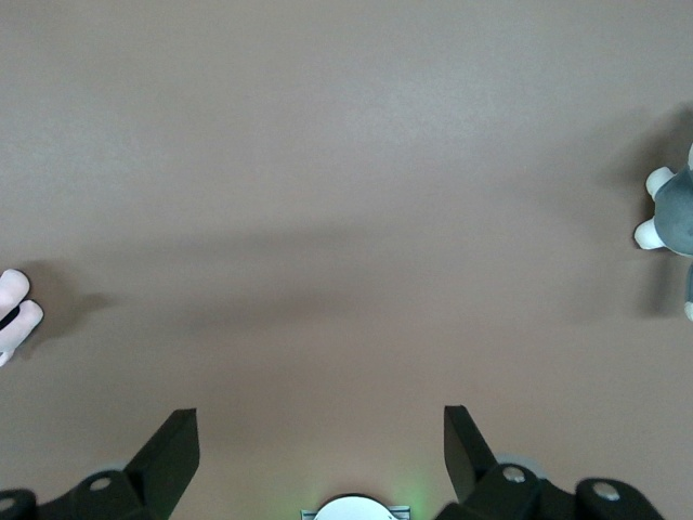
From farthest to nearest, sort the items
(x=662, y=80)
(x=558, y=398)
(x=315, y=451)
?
(x=315, y=451) > (x=558, y=398) > (x=662, y=80)

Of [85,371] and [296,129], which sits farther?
[85,371]

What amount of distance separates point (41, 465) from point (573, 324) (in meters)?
0.90

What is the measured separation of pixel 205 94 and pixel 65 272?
343 millimetres

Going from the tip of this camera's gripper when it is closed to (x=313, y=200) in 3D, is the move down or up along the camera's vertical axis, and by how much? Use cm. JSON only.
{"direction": "up", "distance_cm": 14.5}

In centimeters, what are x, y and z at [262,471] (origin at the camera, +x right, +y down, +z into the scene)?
(-14.4, 35.0, 69.3)

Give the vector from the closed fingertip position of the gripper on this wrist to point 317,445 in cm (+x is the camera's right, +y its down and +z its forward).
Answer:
(-4.0, 23.9, 51.3)

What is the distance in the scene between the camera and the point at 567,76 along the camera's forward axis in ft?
1.76

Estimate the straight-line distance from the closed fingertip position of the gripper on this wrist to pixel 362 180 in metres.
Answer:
0.45

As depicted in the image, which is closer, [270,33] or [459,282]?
[270,33]

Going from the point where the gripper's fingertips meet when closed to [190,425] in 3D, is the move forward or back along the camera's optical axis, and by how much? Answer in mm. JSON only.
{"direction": "back", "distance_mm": 21}

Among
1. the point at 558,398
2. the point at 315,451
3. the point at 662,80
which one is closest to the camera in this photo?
the point at 662,80

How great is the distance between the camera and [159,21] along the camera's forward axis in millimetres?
543

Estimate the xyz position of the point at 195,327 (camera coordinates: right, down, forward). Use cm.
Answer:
(-23.5, 10.1, 63.9)

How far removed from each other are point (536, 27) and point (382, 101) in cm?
21.2

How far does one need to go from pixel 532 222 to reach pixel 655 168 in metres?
0.17

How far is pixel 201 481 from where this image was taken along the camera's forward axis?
0.70 metres

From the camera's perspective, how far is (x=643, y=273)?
0.59 meters

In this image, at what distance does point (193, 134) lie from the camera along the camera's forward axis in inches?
22.61

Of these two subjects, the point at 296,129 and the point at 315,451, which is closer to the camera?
the point at 296,129

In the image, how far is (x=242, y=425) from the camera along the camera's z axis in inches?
26.54

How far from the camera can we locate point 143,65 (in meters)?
0.56

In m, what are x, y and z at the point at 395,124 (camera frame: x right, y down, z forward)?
(0.062, -0.184, 0.559)

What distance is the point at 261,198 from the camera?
590 millimetres

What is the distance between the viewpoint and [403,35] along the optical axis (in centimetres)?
53.4

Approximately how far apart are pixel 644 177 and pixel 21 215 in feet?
2.90

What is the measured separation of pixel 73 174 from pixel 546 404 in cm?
78.1
